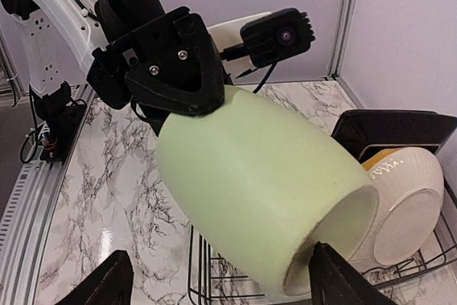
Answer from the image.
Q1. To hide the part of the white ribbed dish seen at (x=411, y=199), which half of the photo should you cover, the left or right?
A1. right

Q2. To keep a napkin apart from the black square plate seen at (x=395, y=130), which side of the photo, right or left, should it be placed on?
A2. left

